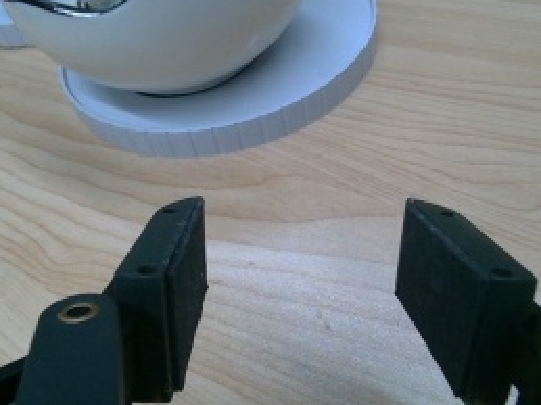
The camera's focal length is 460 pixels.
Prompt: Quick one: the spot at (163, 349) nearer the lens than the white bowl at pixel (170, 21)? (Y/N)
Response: Y

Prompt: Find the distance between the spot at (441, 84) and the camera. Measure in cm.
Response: ~21 cm

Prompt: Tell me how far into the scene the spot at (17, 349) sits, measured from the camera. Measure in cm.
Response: ~16 cm

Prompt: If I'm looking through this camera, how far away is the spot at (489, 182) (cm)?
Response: ~17 cm

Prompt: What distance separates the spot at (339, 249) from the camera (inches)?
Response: ~6 in

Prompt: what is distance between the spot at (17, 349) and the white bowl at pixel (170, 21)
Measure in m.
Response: ~0.12 m

